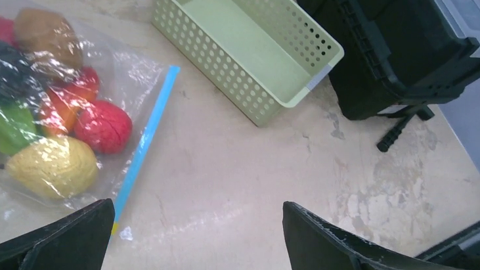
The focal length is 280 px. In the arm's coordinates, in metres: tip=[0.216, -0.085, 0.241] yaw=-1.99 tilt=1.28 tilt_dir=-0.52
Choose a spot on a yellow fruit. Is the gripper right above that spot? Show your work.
Yellow fruit: pixel (53, 167)
Spot straight below the gripper: (146, 252)
Gap right in the image ≈ -0.109 m
Gap up in the image ≈ 0.072 m
Image right, in the arm's axes = (cos(yaw), sin(yaw)) = (cos(-1.99), sin(-1.99)) = (-0.407, -0.913)
Image up, in the arm's axes = (-sin(yaw), cos(yaw)) = (0.913, -0.407)
Move = gap right × image right + gap up × image up = -0.109 × (-0.407, -0.913) + 0.072 × (0.913, -0.407) = (0.110, 0.070) m
Target = tip + move = (0.216, -0.085) + (0.110, 0.070) = (0.326, -0.015) m
Distance to move = √(0.110² + 0.070²) = 0.130 m
Lined up (within 0.02 m)? 0.130 ≥ 0.02, so no
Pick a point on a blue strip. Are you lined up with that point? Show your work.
Blue strip: pixel (152, 125)
Spot straight below the gripper: (146, 252)
Gap right in the image ≈ -0.011 m (as if seen from straight overhead; perspective puts the point's pixel right of the landing spot)
Gap up in the image ≈ 0.157 m
Image right, in the arm's axes = (cos(yaw), sin(yaw)) = (cos(-1.99), sin(-1.99)) = (-0.407, -0.913)
Image up, in the arm's axes = (-sin(yaw), cos(yaw)) = (0.913, -0.407)
Move = gap right × image right + gap up × image up = -0.011 × (-0.407, -0.913) + 0.157 × (0.913, -0.407) = (0.148, -0.054) m
Target = tip + move = (0.216, -0.085) + (0.148, -0.054) = (0.364, -0.139) m
Distance to move = √(0.148² + (-0.054)²) = 0.158 m
Lined up (within 0.02 m)? 0.158 ≥ 0.02, so no
